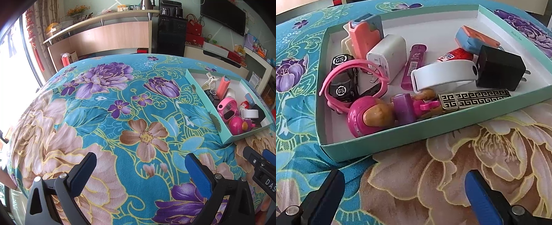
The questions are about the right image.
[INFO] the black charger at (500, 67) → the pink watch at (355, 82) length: 0.156 metres.
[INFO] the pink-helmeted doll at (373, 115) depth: 0.140 metres.
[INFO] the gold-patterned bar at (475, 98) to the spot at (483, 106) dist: 0.023 metres.
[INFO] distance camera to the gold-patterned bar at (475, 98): 0.177 metres.
